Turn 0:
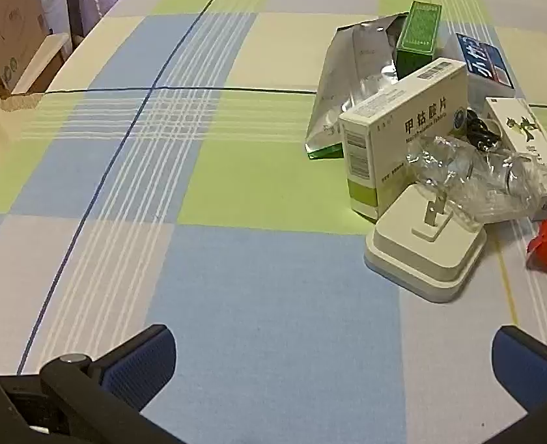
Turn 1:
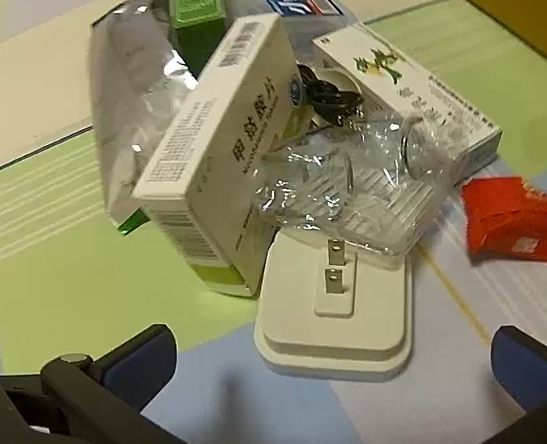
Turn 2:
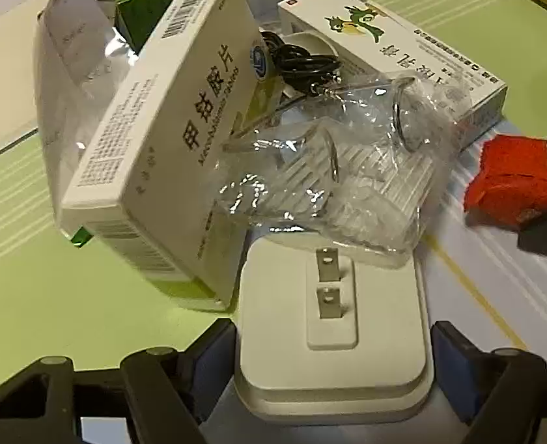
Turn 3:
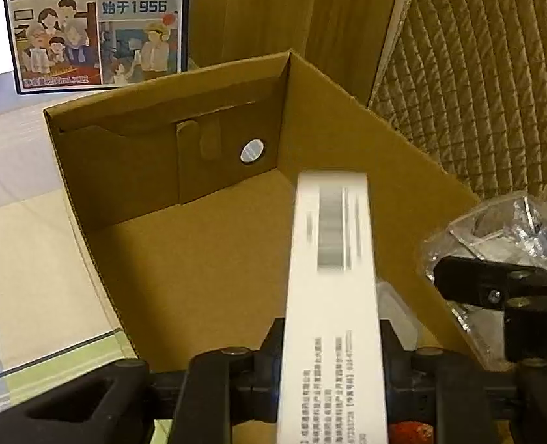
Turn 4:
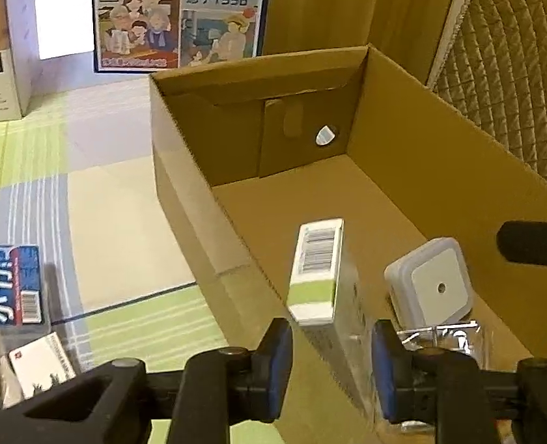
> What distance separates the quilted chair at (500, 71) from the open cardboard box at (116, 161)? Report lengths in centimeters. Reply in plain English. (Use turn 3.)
A straight line from the quilted chair at (500, 71) to the open cardboard box at (116, 161) would be 58.3 cm long.
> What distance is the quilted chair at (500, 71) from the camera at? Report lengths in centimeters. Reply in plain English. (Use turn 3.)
From the lens, the quilted chair at (500, 71) is about 66.4 cm away.
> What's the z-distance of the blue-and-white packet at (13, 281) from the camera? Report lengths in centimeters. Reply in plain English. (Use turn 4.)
The range from the camera to the blue-and-white packet at (13, 281) is 32.0 cm.
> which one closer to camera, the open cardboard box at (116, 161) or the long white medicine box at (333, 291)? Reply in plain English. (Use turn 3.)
Of the open cardboard box at (116, 161) and the long white medicine box at (333, 291), nearest the camera position is the long white medicine box.
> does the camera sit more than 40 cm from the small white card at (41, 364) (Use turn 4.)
no
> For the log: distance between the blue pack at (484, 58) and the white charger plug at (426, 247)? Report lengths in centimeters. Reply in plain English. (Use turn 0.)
The blue pack at (484, 58) and the white charger plug at (426, 247) are 23.5 cm apart.
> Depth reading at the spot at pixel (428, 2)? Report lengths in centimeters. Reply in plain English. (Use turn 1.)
From the lens, the spot at pixel (428, 2) is about 34.7 cm away.
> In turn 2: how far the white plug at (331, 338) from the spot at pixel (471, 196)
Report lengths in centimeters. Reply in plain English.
As the crow flies, the white plug at (331, 338) to the spot at pixel (471, 196) is 8.2 cm.
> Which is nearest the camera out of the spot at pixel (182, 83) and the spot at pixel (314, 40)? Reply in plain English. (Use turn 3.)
The nearer to the camera, of the spot at pixel (182, 83) and the spot at pixel (314, 40), is the spot at pixel (182, 83).
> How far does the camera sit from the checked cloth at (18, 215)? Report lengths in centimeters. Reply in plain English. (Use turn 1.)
The checked cloth at (18, 215) sits 27.1 cm from the camera.
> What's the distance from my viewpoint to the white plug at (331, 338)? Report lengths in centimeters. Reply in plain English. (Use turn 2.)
Relative to the camera, the white plug at (331, 338) sits at a depth of 13.8 cm.
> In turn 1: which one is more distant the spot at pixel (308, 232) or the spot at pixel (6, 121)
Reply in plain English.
Between the spot at pixel (308, 232) and the spot at pixel (6, 121), the object deeper in the scene is the spot at pixel (6, 121).
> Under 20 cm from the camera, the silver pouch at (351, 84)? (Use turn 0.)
no
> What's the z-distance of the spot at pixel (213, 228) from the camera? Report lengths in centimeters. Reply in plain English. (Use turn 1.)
Seen from the camera, the spot at pixel (213, 228) lies at a depth of 18.8 cm.
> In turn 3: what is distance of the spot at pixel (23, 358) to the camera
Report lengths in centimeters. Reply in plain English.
The spot at pixel (23, 358) sits 31.9 cm from the camera.
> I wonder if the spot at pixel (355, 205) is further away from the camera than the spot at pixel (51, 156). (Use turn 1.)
no
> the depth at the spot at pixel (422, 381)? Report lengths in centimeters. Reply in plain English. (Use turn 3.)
The range from the camera to the spot at pixel (422, 381) is 9.9 cm.
